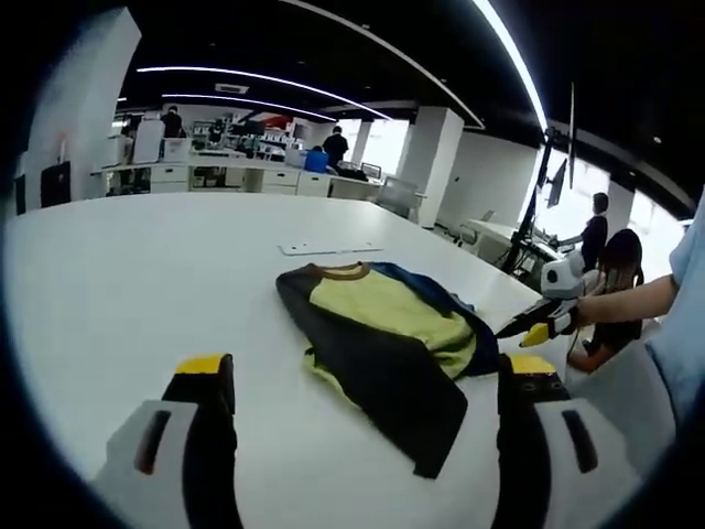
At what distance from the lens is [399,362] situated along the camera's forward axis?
23.8 centimetres

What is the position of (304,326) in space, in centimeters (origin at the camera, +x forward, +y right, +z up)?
(27.2, -7.2, -8.4)

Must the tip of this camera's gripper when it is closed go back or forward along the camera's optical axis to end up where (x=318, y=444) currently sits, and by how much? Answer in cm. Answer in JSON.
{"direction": "forward", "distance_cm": 2.8}

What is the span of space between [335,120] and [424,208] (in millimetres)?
4143

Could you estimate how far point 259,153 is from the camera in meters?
4.821

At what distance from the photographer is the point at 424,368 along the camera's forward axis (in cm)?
23.5

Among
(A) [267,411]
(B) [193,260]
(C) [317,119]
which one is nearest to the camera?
(A) [267,411]

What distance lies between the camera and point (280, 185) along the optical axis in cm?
220.1

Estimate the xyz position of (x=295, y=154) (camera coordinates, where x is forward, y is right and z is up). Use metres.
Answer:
(2.637, -0.852, 1.307)

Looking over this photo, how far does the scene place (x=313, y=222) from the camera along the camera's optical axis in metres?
0.718

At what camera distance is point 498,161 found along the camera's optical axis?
415.7cm

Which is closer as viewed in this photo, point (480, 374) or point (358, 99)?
point (480, 374)

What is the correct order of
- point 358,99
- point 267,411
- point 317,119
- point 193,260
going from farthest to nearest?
point 317,119
point 358,99
point 193,260
point 267,411

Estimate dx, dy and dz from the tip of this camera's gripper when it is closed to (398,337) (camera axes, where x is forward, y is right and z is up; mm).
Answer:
(154, 46, -49)

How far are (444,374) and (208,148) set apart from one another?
19.345 ft

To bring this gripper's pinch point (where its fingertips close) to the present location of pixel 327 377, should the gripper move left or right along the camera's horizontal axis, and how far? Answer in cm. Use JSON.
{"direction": "left", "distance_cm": 3.4}

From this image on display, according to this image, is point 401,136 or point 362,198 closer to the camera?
point 362,198

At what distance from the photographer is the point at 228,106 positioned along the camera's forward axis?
4.562 meters

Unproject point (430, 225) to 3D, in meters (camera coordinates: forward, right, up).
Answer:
(4.727, 1.404, 0.702)

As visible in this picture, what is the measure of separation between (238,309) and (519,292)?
0.753 meters

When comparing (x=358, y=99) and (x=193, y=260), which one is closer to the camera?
(x=193, y=260)

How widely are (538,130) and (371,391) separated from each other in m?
5.029

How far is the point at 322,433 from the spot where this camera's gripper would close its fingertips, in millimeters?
119

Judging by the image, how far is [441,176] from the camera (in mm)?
4341

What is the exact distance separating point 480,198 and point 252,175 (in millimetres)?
4479

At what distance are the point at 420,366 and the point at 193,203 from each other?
2.651 ft

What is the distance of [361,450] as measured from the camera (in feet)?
0.510
